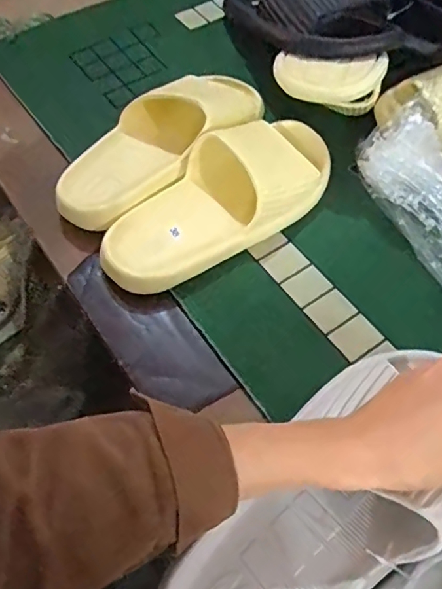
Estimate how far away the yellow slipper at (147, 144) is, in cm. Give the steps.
Opposite edges: (59, 213), (239, 79)
Actual size across the view ≈ 22.3 cm
Size in the image = √((239 − 59)² + (213 − 79)²) = 224 px
Focal length ≈ 510 px
Distance from the camera = focal length × actual size / size in the image = 510 × 22.3 / 224 = 50.8 cm
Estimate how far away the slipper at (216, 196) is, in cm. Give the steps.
Opposite edges: (100, 260), (325, 143)
Actual size across the view ≈ 23.2 cm
Size in the image = √((325 − 100)² + (260 − 143)²) = 254 px
Distance from the camera = focal length × actual size / size in the image = 510 × 23.2 / 254 = 46.6 cm
